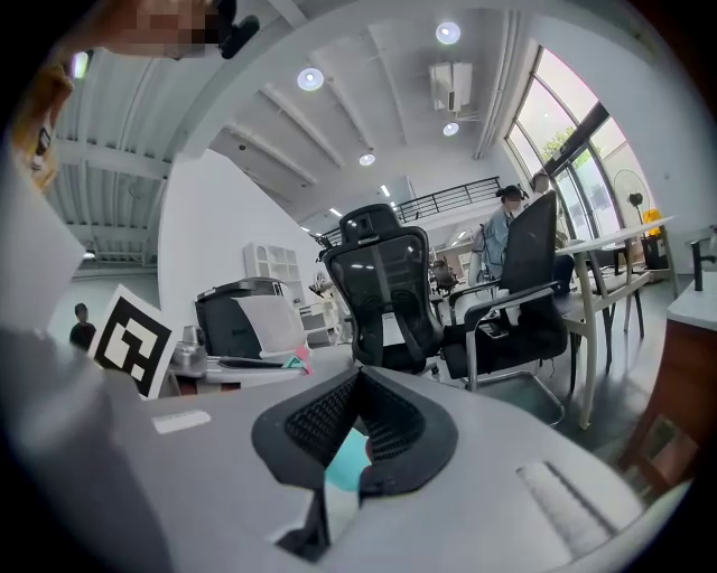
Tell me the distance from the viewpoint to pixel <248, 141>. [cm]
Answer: 344.4 centimeters
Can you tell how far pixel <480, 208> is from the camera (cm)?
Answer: 419.3 centimeters
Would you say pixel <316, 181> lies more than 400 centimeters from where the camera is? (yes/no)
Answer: yes
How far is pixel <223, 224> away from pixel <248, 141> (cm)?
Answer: 372.6 centimeters
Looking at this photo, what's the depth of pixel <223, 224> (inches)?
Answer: 79.1 inches
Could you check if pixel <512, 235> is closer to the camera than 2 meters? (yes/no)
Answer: yes
